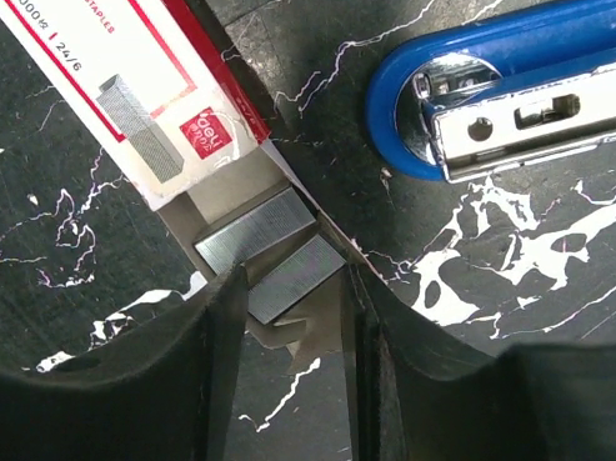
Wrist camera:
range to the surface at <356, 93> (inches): 5
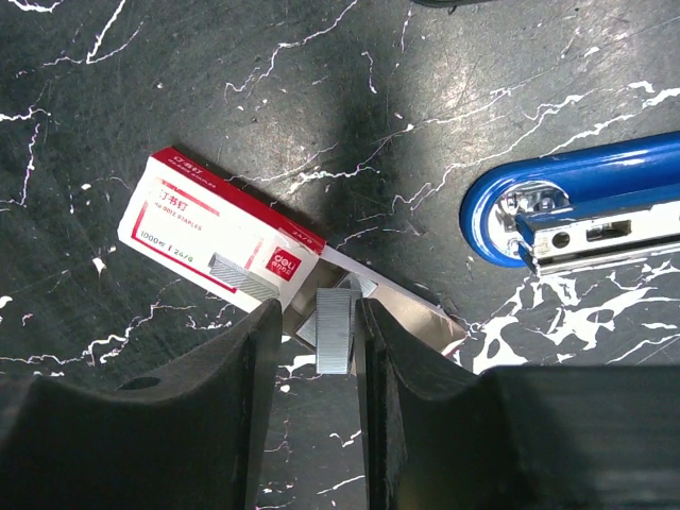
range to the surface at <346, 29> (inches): 5
